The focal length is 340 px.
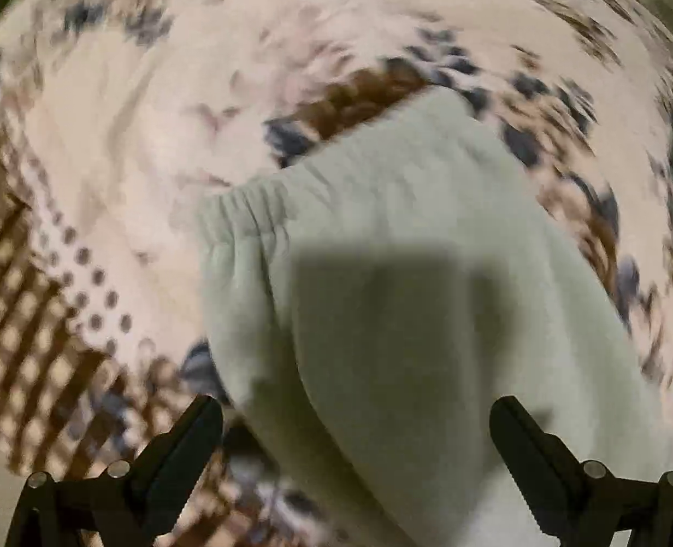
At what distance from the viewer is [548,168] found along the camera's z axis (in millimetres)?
228

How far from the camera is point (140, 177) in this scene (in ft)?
0.608

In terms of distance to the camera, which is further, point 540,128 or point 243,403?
point 540,128

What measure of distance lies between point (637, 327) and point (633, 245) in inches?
3.14

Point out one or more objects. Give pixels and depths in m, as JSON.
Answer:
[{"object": "floral bedspread", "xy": [160, 121], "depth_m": 0.193}, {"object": "pale green pants", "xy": [406, 284], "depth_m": 0.171}]

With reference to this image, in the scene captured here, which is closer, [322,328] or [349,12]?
[322,328]

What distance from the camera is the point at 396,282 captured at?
17.2cm

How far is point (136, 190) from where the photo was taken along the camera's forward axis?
18.4 cm

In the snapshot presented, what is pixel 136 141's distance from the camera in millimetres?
189

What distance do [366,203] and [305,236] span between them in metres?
0.039

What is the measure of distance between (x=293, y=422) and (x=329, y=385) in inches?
1.03

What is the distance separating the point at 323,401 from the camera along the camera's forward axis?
15.3cm

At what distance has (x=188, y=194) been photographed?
0.187 metres

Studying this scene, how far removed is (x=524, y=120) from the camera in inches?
9.19

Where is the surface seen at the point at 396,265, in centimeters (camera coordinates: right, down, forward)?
(3.1, -0.4, 17.5)

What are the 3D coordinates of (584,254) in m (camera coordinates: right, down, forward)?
(0.199, -0.019, 0.218)

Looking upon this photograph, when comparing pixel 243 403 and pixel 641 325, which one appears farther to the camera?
pixel 641 325

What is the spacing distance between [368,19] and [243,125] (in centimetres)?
15.4
